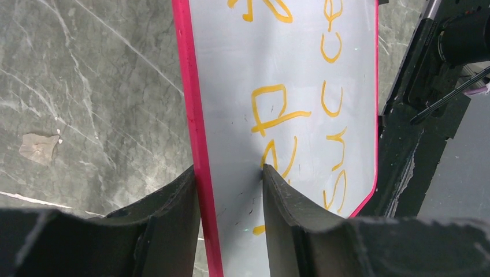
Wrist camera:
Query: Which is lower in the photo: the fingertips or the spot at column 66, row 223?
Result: the spot at column 66, row 223
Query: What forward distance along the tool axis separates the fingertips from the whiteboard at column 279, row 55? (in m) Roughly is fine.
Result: 0.06m
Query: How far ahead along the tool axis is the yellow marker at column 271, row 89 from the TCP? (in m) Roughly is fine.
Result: 0.04m
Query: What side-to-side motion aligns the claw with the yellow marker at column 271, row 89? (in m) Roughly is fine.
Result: right: 0.02m
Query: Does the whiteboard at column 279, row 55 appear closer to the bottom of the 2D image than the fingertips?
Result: no
